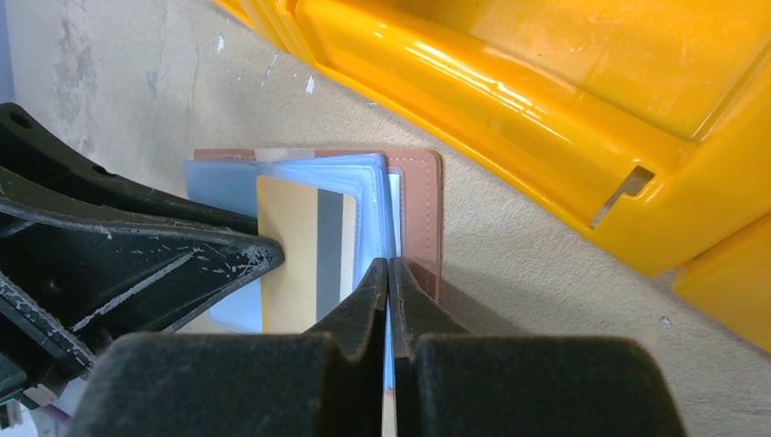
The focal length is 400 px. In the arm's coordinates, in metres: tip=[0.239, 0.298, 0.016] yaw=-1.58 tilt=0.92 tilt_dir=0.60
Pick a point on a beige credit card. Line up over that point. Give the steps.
Beige credit card: at (306, 214)
Going straight down, the gripper lands at: (402, 260)
Error right in the picture ≈ -0.041 m
Error up in the picture ≈ 0.016 m
Picture right, in the arm's axes = (cos(yaw), sin(yaw)) = (cos(-1.58), sin(-1.58)) = (-0.009, -1.000)
Picture up, in the arm's axes = (-sin(yaw), cos(yaw)) = (1.000, -0.009)
Move = error right * picture right + error up * picture up = -0.041 * (-0.009, -1.000) + 0.016 * (1.000, -0.009) = (0.016, 0.041) m
Target = tip + move = (0.239, 0.298) + (0.016, 0.041) = (0.255, 0.339) m
Distance to move = sqrt(0.016^2 + 0.041^2) = 0.044 m
Lined up already (within 0.02 m)? 0.044 >= 0.02, so no
